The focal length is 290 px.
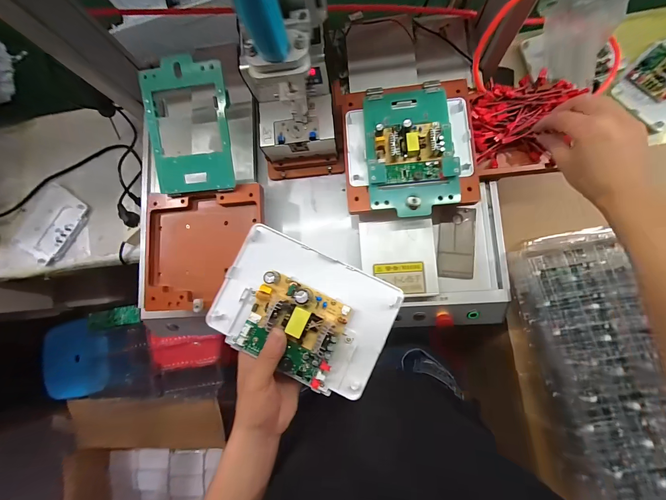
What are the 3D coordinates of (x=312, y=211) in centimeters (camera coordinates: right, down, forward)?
(-3.7, -7.0, 52.4)

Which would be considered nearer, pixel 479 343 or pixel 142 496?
pixel 479 343

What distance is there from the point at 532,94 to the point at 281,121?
409 mm

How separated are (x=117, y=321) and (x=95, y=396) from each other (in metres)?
0.328

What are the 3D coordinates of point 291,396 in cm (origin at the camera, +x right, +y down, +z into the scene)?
(-4.8, 17.2, 33.8)

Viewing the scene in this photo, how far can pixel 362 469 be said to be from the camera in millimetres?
426

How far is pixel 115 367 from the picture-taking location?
106.3 cm

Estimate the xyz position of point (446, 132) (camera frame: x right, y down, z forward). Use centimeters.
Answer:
(17.3, -18.1, 44.0)

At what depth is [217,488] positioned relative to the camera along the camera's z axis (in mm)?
304

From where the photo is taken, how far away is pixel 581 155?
0.327 meters

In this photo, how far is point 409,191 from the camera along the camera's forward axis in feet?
1.451

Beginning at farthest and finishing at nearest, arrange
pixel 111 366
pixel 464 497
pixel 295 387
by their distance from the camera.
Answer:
pixel 111 366 > pixel 464 497 > pixel 295 387

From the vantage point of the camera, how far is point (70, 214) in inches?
28.60

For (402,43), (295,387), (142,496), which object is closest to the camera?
(295,387)

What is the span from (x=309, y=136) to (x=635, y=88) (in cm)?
69.3

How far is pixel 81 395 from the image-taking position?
103.2 cm

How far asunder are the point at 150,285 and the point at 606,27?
0.870 meters

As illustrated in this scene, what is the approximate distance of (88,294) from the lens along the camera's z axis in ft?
3.534

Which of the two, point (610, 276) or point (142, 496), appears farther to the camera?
point (142, 496)

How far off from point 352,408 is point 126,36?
76.6cm

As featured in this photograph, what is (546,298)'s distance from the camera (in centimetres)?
43.2

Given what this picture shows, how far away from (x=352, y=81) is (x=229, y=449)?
0.572m

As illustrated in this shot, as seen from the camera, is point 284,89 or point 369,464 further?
point 369,464
